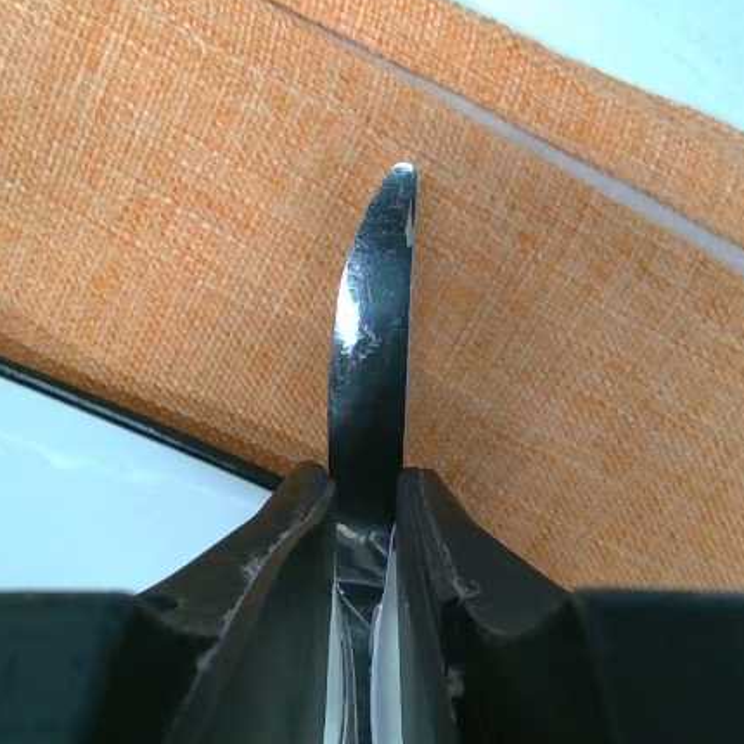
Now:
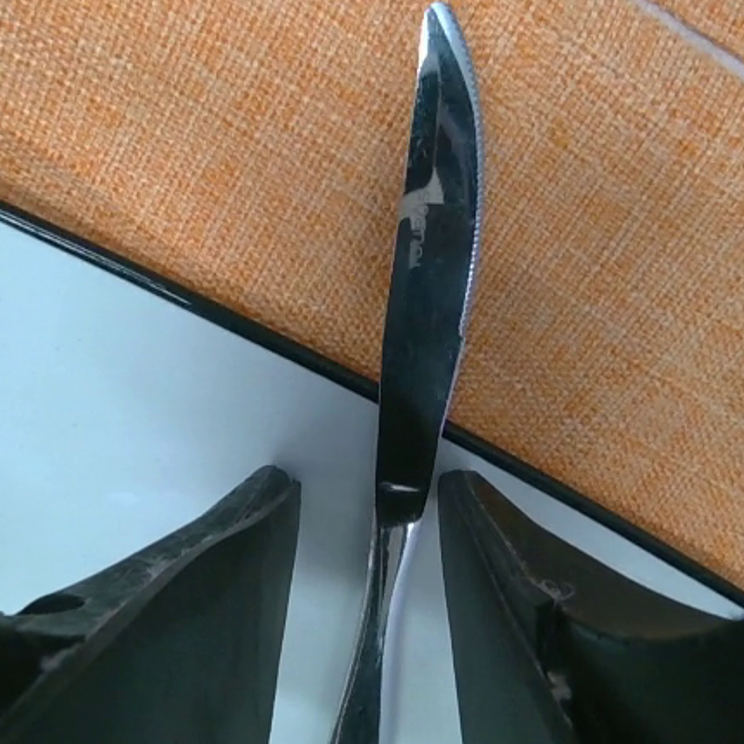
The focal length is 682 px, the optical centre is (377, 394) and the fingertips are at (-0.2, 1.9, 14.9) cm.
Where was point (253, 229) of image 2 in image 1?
[139, 326]
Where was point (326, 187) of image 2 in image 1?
[200, 287]
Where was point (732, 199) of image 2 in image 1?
[576, 282]
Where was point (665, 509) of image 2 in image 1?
[556, 569]
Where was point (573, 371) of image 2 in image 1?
[448, 443]
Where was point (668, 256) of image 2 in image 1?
[521, 336]
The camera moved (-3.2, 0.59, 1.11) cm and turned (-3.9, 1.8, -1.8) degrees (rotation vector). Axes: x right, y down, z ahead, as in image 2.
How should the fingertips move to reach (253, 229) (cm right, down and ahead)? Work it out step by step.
Same point in image 1: (139, 326)
Lens distortion: small
Without the rotation = (139, 326) rotated by (3.9, -1.8, 1.8) degrees = (115, 270)
Disparity in x = 115 - 253 = -138 px
Pixels from centre = 115 - 377 = -262 px
Depth = (focal length × move right - pixels from centre × move ahead) / disparity = (682 × (-3.2) - (-262) × 1.11) / (-138) = (-2182.4 - (-290.82)) / (-138) = -1891.58 / (-138) = 13.7 cm
Right of the camera = (x - centre x) × depth / focal length = (253 - 377) × 13.7 / 682 = -2.5 cm
Down from the camera = (y - centre y) × depth / focal length = (229 - 394) × 13.7 / 682 = -3.3 cm
Offset = (right, down, depth) - fingertips = (-2.5, -3.3, 13.7) - (-0.2, 1.9, 14.9) = (-2.3, -5.2, -1.2) cm
Would closing now pinch that exact spot? no
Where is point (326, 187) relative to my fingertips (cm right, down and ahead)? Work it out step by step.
Same point in image 1: (200, 287)
Lens distortion: small
Without the rotation = (200, 287) rotated by (3.9, -1.8, 1.8) degrees = (179, 232)
Disparity in x = 179 - 326 = -147 px
Pixels from centre = 179 - 377 = -198 px
Depth = (focal length × move right - pixels from centre × move ahead) / disparity = (682 × (-3.2) - (-198) × 1.11) / (-147) = (-2182.4 - (-219.78)) / (-147) = -1962.62 / (-147) = 13.4 cm
Right of the camera = (x - centre x) × depth / focal length = (326 - 377) × 13.4 / 682 = -1.0 cm
Down from the camera = (y - centre y) × depth / focal length = (187 - 394) × 13.4 / 682 = -4.1 cm
Offset = (right, down, depth) - fingertips = (-1.0, -4.1, 13.4) - (-0.2, 1.9, 14.9) = (-0.8, -6.0, -1.5) cm
Would closing now pinch that exact spot? no
